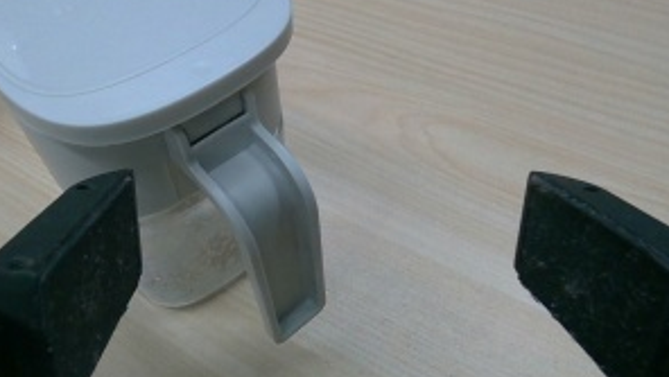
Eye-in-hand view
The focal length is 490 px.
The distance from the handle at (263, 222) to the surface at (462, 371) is 0.105 meters.
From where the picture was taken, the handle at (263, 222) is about 0.122 meters away.
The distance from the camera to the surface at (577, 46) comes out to 0.293 meters.
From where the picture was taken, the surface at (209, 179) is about 0.116 meters away.
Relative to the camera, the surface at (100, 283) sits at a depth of 0.076 meters.
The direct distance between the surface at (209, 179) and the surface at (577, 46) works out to 0.257 meters.
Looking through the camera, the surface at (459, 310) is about 0.197 meters away.
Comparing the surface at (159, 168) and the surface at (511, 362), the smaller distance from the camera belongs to the surface at (159, 168).
